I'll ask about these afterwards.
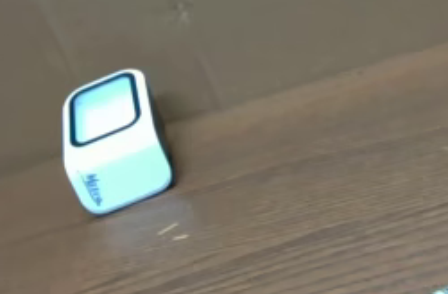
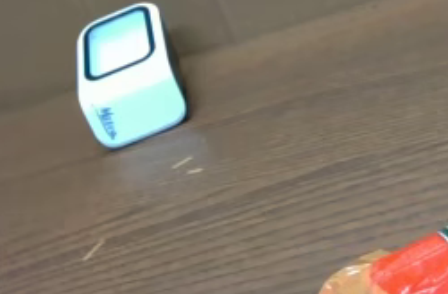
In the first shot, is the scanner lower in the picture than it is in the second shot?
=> Yes
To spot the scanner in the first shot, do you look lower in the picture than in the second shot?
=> Yes
